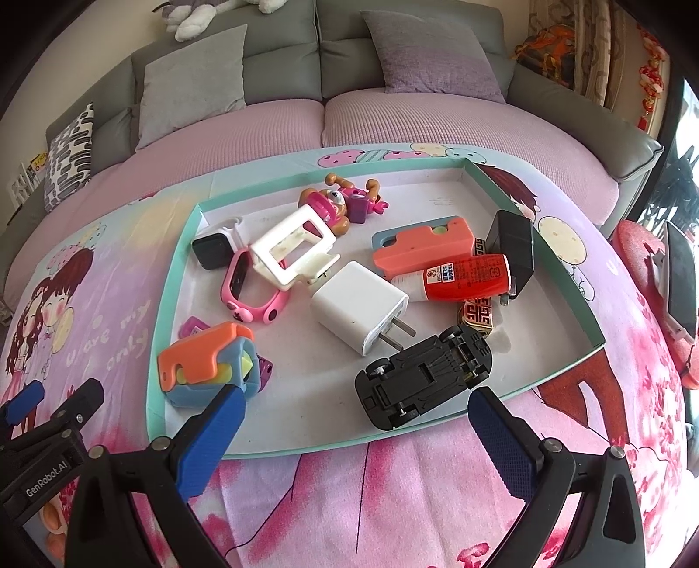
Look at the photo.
[request] What's the z-distance of the red bottle near 463,278 from the camera? I need it in centimeters. Return JSON.
[reply] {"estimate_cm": 14}
[request] Seen from the camera, which is farther off, the orange-and-blue toy near 205,365 or the pink watch near 251,291? Return JSON.
[reply] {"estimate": "pink watch"}
[request] Give the depth of the teal-rimmed tray near 175,280 relative to the camera. I need it in centimeters. Return JSON.
[reply] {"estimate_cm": 18}
[request] Give the 3D distance separating the teal-rimmed tray near 175,280 and the red bottle near 463,278. I need it in centimeters. Return JSON.
[reply] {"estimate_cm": 21}
[request] Quick one: depth of the upside-down black toy car near 424,376? I need it in centimeters. Return JSON.
[reply] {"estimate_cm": 13}
[request] Give the 3D distance separating the white charger plug near 358,308 and the pink watch near 251,291. I need it in centimeters. Return JSON.
[reply] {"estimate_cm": 9}
[request] Tell me: the white charger plug near 358,308 or the surface at 379,265, which is nearer the camera? Return JSON.
[reply] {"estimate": "white charger plug near 358,308"}
[request] What's the depth to the surface at 284,332? I need it in centimeters. Return JSON.
[reply] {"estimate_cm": 17}
